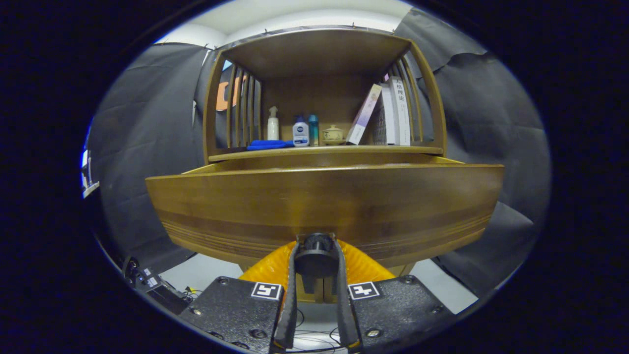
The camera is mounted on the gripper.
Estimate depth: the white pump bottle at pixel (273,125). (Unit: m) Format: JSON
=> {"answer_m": 0.563}
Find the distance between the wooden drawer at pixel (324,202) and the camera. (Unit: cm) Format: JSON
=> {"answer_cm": 13.1}
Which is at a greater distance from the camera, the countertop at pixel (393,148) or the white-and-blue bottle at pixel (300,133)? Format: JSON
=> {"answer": "white-and-blue bottle"}
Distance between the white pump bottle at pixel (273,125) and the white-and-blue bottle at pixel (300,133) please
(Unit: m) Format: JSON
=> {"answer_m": 0.115}
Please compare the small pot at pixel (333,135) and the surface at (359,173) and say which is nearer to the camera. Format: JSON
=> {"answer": "surface at (359,173)"}
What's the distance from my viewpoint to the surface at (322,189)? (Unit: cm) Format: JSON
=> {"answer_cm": 12.9}
